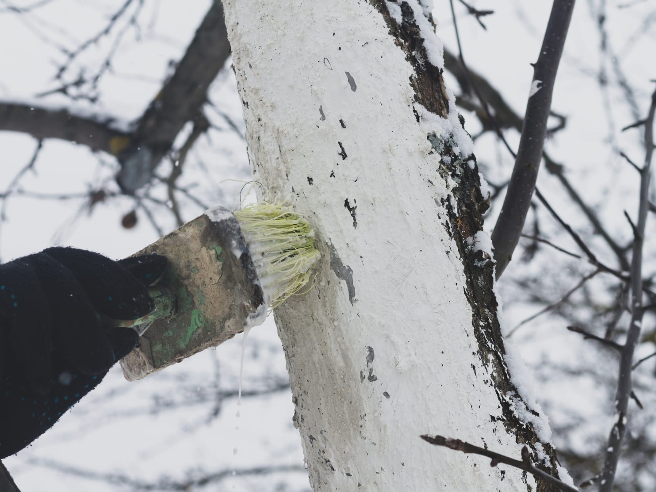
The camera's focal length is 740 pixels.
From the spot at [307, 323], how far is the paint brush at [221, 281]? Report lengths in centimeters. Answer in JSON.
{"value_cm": 7.7}
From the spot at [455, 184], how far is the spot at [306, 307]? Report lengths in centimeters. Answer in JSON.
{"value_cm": 15.4}
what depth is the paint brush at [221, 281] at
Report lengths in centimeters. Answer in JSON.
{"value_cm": 60.0}
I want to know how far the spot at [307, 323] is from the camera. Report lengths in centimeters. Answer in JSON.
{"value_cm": 59.7}
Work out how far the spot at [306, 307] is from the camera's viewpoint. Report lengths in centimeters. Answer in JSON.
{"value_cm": 60.0}
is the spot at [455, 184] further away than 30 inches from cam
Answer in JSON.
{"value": false}
